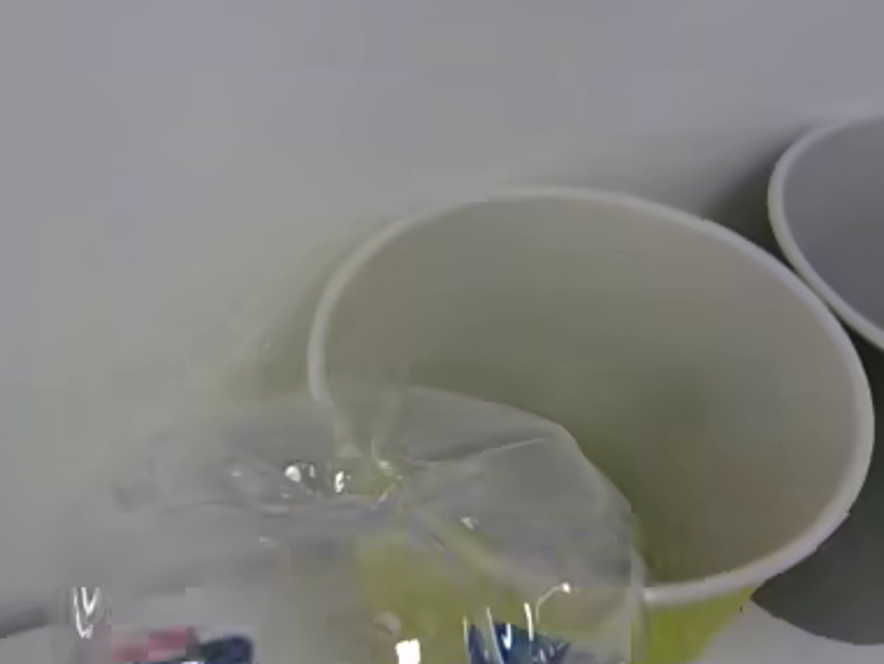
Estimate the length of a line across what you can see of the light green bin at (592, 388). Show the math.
Actual size ≈ 20.7 cm
Edges: (390, 226), (844, 516)
Size in pixels = √((844 − 390)² + (516 − 226)²) = 539 px
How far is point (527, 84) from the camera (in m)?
0.378
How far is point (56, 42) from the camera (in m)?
0.302
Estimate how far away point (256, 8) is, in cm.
31.7
